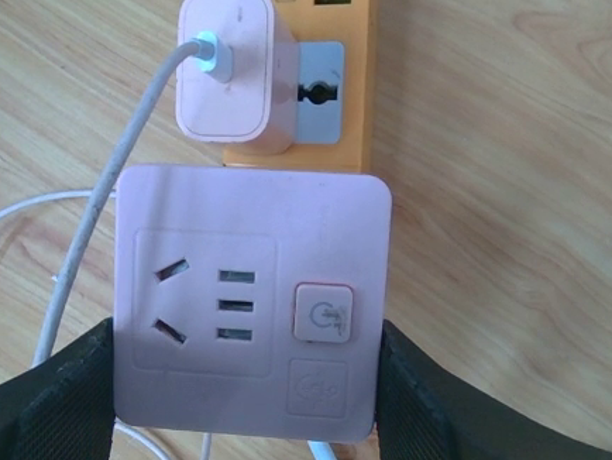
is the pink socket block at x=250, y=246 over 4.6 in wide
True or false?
False.
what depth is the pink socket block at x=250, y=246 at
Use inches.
5.0
